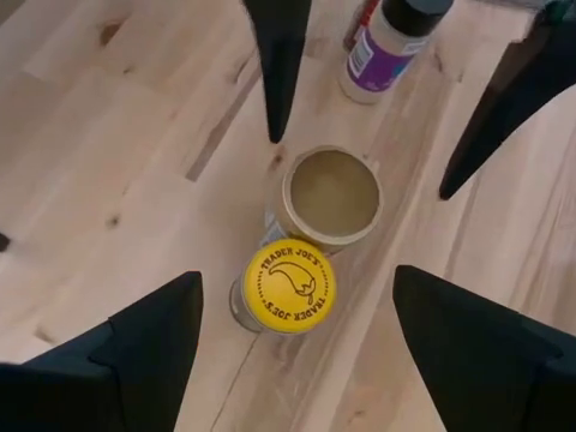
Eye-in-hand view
**Question:** Tell me whether point x=171, y=397 is closer to the camera than point x=215, y=277.
**Answer:** yes

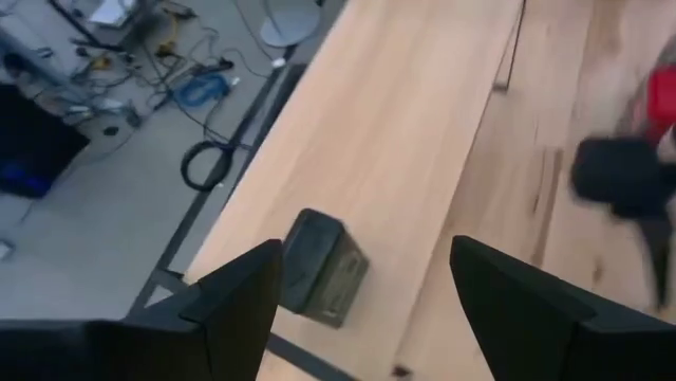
**Question:** Tell me whether point x=124, y=262 is closer to the camera than point x=575, y=165.
**Answer:** no

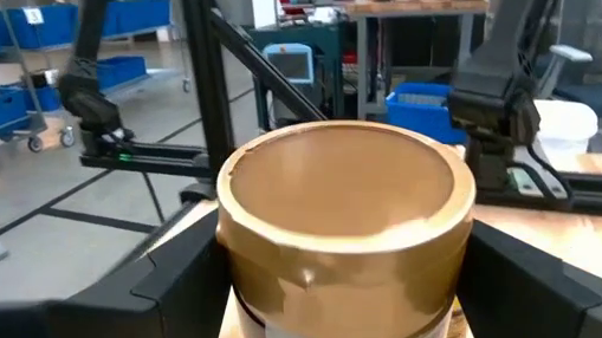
**Question:** Tell me whether point x=280, y=279 is closer to the camera than point x=66, y=233.
**Answer:** yes

